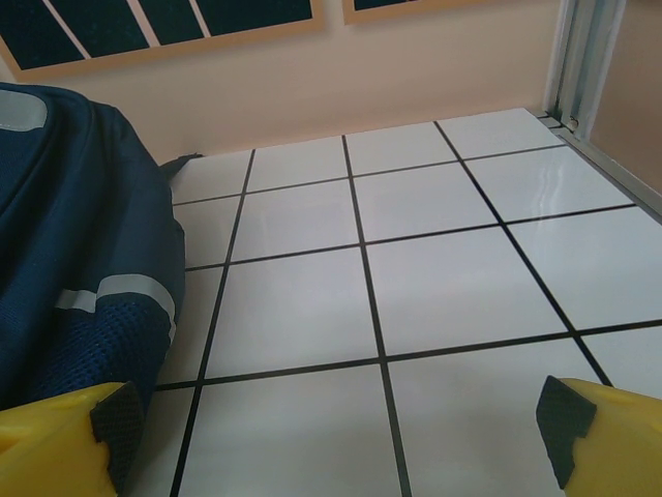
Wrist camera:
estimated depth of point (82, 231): 0.20 metres
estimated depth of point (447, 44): 0.43 metres
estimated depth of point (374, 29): 0.42 metres
